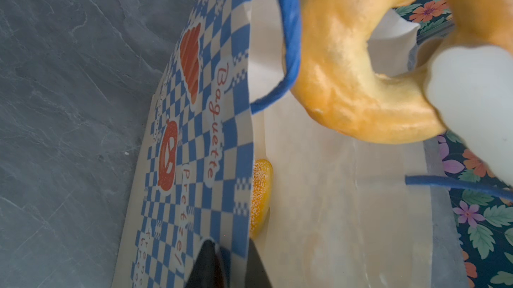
Query: Give the straight-line distance between the checkered paper bag near x=197, y=122 and the tool tip. Measure in cm.
Result: 5.5
